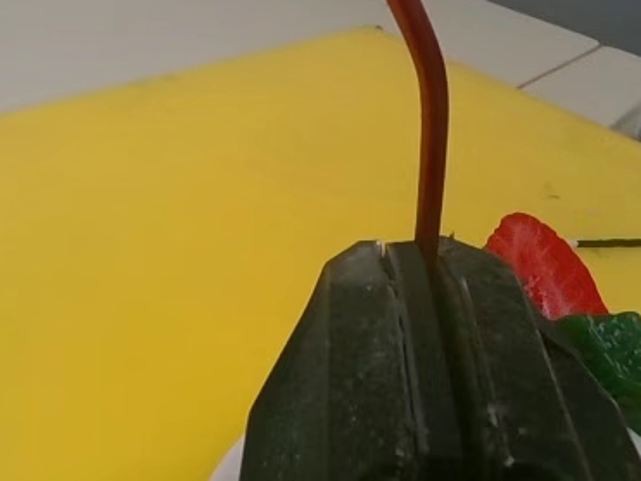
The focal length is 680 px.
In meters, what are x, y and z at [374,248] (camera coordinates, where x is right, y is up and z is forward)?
(0.007, -0.001, 0.083)

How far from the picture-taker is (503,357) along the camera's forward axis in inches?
2.53

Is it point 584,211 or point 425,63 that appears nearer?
point 425,63

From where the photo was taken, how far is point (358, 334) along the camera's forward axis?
0.068 m

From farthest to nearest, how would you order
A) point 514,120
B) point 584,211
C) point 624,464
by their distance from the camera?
point 514,120, point 584,211, point 624,464

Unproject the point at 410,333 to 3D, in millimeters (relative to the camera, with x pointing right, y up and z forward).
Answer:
(9, -9, 69)

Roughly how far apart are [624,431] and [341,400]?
26 mm

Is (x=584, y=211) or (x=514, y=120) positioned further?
(x=514, y=120)

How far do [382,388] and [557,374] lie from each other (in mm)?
17

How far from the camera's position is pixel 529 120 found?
0.438 metres

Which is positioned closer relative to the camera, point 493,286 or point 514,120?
point 493,286

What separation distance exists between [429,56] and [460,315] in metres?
0.029

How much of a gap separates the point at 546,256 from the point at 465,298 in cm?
8.7

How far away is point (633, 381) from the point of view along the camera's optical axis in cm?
12.2

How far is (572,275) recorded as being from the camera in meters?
0.148

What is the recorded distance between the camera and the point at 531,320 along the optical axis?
69 millimetres

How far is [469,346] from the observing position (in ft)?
0.215

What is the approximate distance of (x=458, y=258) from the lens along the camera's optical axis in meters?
0.079

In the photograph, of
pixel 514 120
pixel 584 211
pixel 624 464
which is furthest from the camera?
pixel 514 120

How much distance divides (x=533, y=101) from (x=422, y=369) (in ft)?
1.443

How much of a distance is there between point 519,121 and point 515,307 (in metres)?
0.387

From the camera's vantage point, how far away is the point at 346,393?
6.2cm

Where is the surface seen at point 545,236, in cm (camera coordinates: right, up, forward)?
(5.2, 0.1, 15.6)
